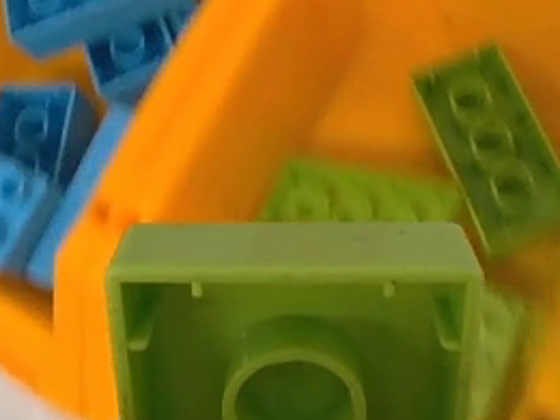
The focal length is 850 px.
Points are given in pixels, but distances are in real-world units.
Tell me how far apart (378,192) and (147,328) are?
0.200 metres

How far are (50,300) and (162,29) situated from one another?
0.102 metres

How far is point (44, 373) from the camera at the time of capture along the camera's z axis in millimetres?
256

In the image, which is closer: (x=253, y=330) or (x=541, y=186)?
(x=253, y=330)

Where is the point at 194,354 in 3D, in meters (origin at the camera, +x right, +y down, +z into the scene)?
(-0.008, 0.013, 0.080)

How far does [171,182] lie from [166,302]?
0.485 feet

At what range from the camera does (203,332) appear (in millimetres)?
79

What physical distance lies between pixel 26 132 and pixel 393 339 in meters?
0.252

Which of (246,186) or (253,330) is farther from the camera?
(246,186)

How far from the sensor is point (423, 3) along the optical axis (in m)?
0.272

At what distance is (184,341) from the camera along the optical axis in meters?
0.079

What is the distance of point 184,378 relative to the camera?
0.080m

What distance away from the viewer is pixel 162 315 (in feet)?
0.258

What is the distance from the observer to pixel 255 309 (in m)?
0.078

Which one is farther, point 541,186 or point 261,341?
point 541,186

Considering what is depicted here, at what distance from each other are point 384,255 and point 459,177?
19.0 centimetres

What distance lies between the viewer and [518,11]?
248mm

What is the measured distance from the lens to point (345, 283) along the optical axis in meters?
0.077

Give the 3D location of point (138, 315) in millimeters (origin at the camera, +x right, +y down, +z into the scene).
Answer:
(-13, 10, 78)

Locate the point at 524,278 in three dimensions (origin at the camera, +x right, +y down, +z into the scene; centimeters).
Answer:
(7.8, 2.2, 27.1)

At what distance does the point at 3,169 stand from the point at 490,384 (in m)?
0.165
